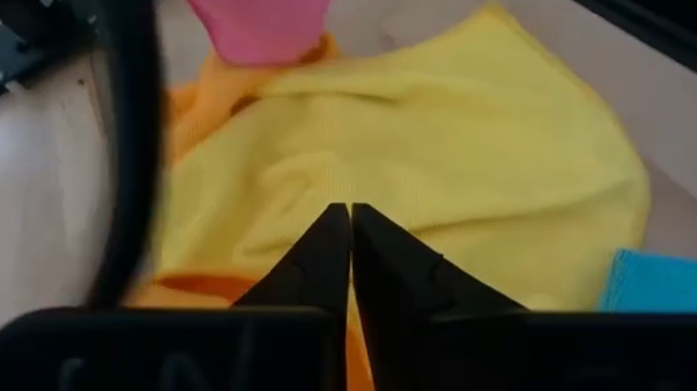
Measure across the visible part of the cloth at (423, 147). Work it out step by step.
Physical span: about 22.0 cm
Edge pixels: (220, 128), (643, 169)
Span in the image = sqrt((643 - 220)^2 + (169 - 128)^2) = 425 px
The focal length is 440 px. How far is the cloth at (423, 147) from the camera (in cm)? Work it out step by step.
Distance from the camera = focal length * physical span / span in the image = 440 * 22.0 / 425 = 22.8 cm
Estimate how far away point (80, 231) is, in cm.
31.4
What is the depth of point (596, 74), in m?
0.250
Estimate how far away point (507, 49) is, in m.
0.264
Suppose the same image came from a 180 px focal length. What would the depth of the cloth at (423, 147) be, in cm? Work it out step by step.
Distance from the camera = focal length * physical span / span in the image = 180 * 22.0 / 425 = 9.3 cm
